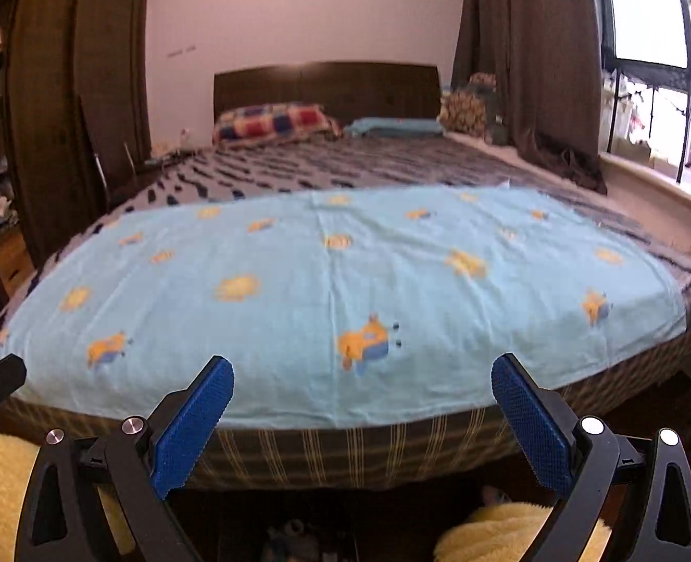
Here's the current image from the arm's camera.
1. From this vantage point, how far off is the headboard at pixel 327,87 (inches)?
70.1 inches
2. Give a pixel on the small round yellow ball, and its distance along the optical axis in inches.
no small round yellow ball visible
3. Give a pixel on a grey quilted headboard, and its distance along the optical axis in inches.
no grey quilted headboard visible
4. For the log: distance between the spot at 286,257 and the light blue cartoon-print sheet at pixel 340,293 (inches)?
5.2 inches
